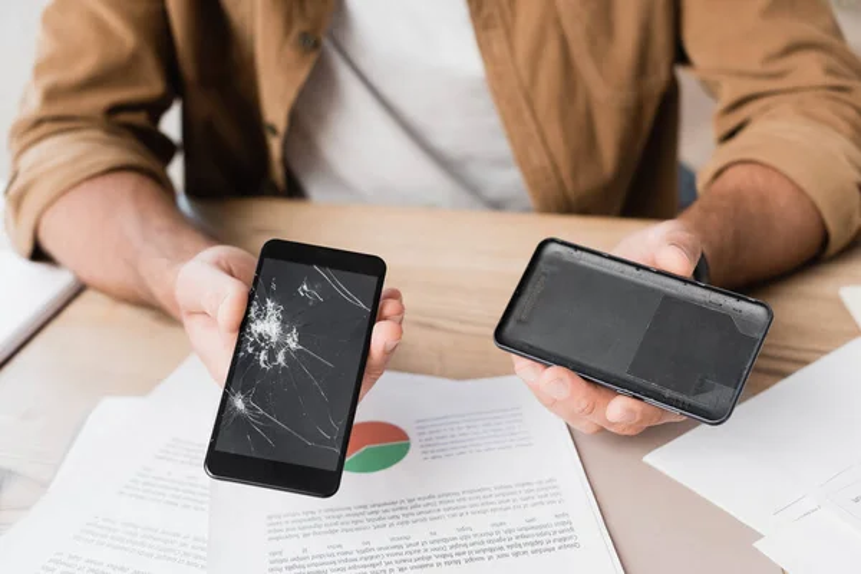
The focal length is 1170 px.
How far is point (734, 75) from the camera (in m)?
0.945
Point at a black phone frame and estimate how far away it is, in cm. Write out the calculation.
Pixel: (603, 380)
Opposite edges: (508, 300), (752, 369)
Size in the image = √((752 − 508)² + (369 − 300)²) = 254 px
True size ≈ 14.5 cm
Distance from the camera = focal length × true size / size in the image = 1170 × 14.5 / 254 = 66.8 cm
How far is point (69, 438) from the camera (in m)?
0.738
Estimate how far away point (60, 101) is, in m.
0.933
